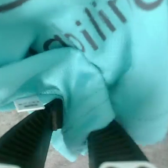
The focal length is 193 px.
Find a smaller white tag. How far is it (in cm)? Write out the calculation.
Location: (29, 104)
Edges: (15, 106), (41, 102)
Apparent size = √((41 - 15)² + (106 - 102)²) = 26 px
Real size ≈ 1.5 cm
Distance from the camera = focal length · real size / apparent size = 193 · 1.5 / 26 = 11.1 cm
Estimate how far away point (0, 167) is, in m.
0.07
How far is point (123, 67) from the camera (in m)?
0.10
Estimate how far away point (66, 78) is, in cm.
10.4
